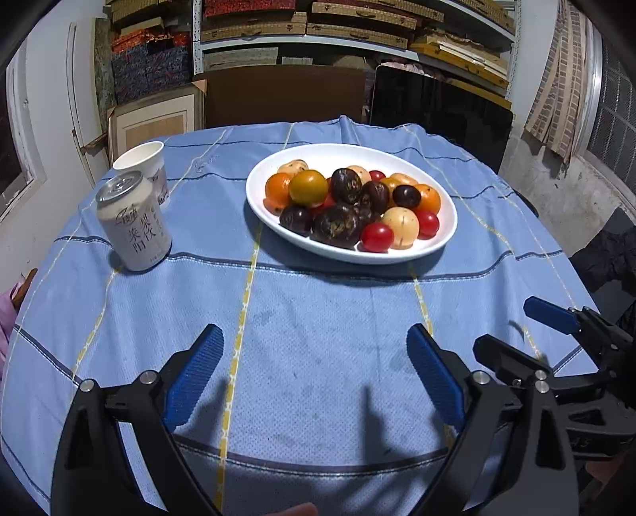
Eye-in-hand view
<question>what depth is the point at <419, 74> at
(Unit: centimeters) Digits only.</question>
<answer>87.2</answer>
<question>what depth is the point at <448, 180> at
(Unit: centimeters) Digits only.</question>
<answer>39.4</answer>
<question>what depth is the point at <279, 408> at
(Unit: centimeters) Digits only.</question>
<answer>14.2</answer>
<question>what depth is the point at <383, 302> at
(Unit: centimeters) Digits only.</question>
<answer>20.6</answer>
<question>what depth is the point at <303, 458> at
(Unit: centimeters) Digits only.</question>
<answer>11.8</answer>
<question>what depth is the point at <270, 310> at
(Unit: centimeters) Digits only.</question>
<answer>19.4</answer>
